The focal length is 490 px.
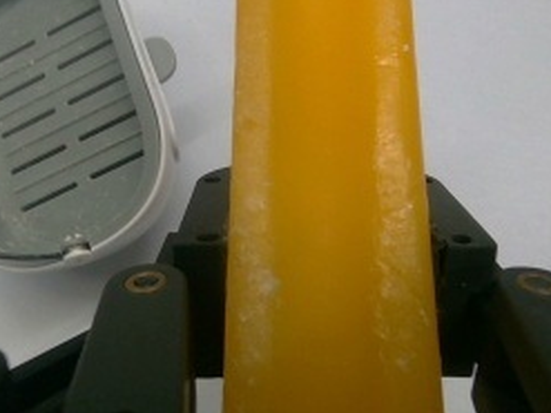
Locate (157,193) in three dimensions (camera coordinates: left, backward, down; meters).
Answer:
(0.041, -0.167, -0.005)

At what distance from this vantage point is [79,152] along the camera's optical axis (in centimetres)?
18.7

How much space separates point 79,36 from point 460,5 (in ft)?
0.610

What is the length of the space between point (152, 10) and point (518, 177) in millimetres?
196

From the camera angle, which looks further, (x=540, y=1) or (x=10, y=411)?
(x=540, y=1)

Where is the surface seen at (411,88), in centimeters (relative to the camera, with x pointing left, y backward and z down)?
(-2.4, -8.4, -2.0)

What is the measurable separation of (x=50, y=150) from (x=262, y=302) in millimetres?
150

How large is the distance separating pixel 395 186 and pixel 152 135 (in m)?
0.114

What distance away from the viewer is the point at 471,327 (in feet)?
0.273

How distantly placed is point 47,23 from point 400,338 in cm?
19.5

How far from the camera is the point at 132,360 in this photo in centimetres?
6.0

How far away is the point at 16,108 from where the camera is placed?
0.646 ft

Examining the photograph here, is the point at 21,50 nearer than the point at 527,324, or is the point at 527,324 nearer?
the point at 527,324

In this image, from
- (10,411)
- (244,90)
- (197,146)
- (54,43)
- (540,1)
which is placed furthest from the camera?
(540,1)

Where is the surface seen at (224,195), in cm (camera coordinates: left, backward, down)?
(1.1, -10.2, -0.2)

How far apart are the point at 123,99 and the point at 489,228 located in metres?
0.169

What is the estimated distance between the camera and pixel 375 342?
7.0cm

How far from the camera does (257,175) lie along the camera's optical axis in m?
0.079

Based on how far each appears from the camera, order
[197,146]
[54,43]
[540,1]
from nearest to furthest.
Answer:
[54,43] → [197,146] → [540,1]

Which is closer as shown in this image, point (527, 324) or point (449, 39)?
point (527, 324)

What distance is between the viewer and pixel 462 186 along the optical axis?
0.226 m

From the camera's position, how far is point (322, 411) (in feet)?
0.223

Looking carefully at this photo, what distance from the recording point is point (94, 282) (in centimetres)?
20.9
